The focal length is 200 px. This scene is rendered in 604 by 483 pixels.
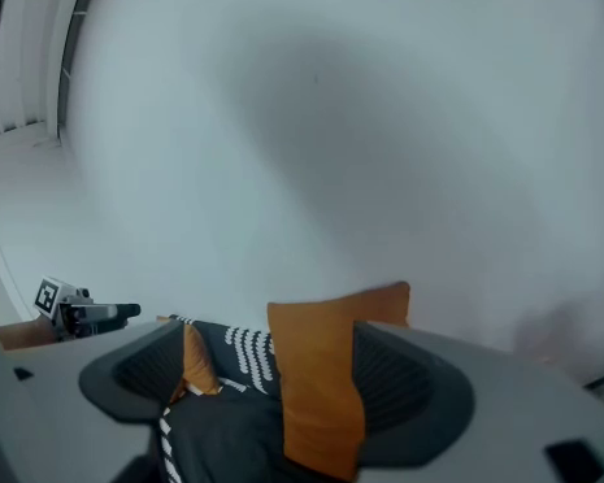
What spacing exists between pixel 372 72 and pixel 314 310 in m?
0.498

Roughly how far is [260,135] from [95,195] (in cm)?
151.7

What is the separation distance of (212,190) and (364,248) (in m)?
0.414

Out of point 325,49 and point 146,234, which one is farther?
point 146,234

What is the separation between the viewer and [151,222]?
69.7cm

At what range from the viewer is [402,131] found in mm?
284

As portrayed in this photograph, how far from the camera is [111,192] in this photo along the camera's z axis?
77.7 centimetres

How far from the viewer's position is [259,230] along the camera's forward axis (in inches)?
19.34

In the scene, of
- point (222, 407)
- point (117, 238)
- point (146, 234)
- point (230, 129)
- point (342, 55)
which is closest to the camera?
point (342, 55)

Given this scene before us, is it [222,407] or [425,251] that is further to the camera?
[222,407]

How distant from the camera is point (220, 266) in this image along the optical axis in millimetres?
622

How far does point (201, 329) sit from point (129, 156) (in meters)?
0.868

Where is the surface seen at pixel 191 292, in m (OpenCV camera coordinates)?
(-0.497, 0.245, 0.796)

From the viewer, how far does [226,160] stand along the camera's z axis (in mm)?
431

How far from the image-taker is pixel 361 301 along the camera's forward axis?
1.371 ft

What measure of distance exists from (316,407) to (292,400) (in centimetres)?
8.0

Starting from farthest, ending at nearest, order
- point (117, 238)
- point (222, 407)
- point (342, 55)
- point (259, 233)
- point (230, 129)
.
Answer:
point (117, 238) > point (222, 407) > point (259, 233) > point (230, 129) > point (342, 55)

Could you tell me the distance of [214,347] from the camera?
2.584 feet

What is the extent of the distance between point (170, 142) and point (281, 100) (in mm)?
388

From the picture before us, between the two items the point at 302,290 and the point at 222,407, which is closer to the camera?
the point at 302,290

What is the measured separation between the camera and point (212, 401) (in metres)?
0.686

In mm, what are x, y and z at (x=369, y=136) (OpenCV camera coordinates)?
(120, -174, 307)

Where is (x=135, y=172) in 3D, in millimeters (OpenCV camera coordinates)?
(-675, -285, 597)
